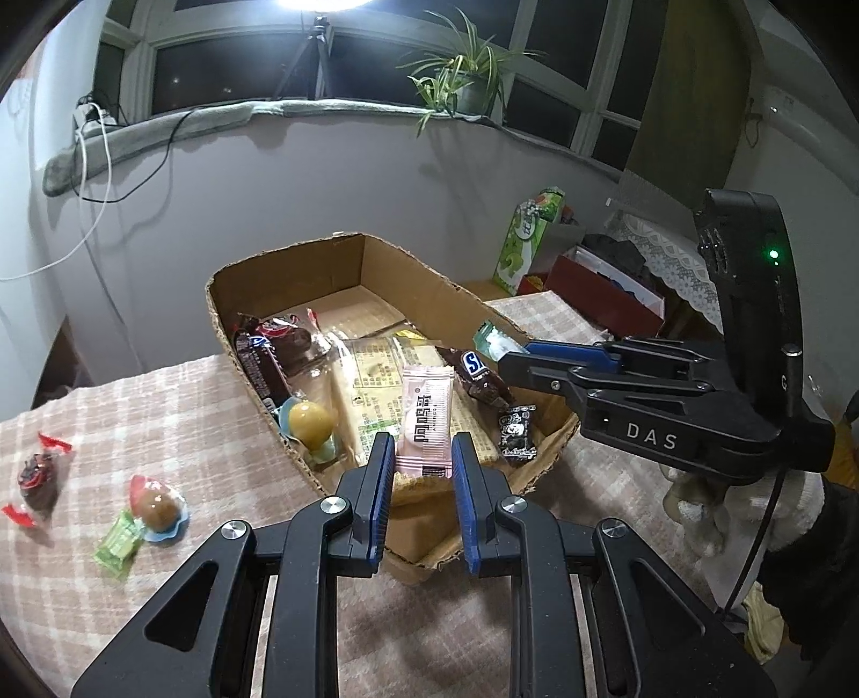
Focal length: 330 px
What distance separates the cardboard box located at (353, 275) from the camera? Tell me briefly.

The cardboard box located at (353, 275) is at a depth of 32.5cm.

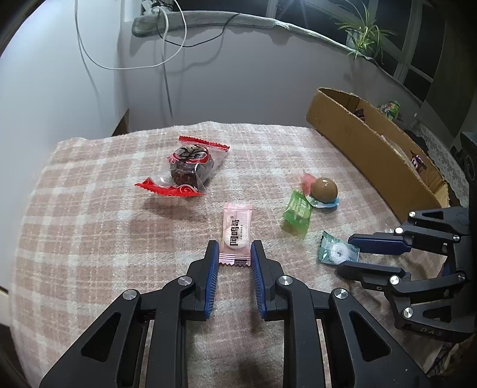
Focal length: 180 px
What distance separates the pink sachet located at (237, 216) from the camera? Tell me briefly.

The pink sachet located at (237, 216) is at a depth of 13.3cm.

